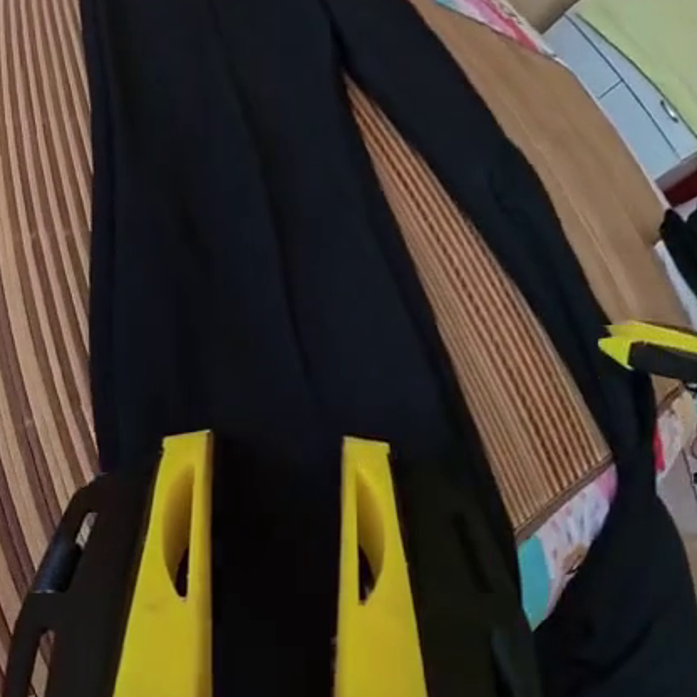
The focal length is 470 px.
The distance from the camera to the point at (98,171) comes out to thirty-two centimetres.
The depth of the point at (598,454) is fifty-nine centimetres.
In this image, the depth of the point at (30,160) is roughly thirty centimetres.
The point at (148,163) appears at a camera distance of thirty-five centimetres.
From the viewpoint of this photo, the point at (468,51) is one hundred eight centimetres away.
